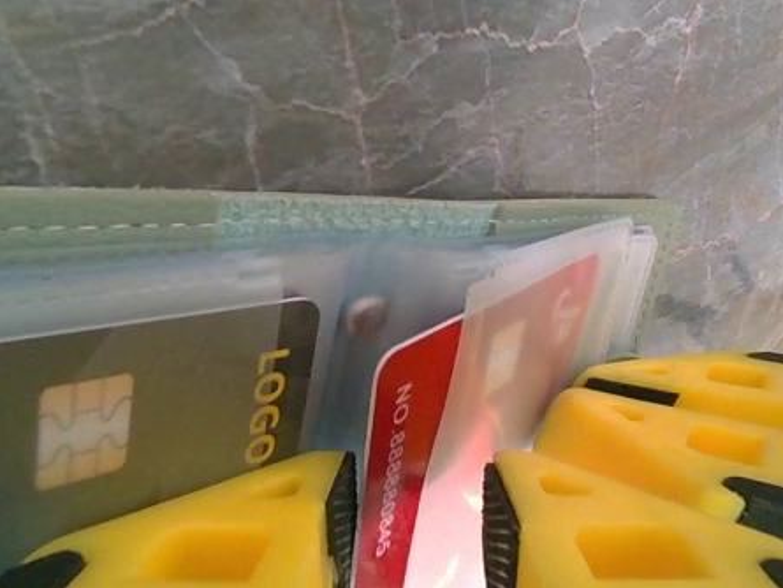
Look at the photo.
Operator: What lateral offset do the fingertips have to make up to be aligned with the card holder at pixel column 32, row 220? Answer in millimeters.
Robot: 37 mm to the left
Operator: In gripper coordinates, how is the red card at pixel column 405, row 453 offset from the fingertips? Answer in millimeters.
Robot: 2 mm to the left, 5 mm up, 0 mm back
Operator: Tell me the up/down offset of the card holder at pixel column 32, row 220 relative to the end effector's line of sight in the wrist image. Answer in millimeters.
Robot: 44 mm up
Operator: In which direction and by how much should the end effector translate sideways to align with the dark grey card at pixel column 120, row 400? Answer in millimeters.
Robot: 29 mm to the left
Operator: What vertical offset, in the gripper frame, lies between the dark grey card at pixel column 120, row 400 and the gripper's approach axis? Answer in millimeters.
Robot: 27 mm up
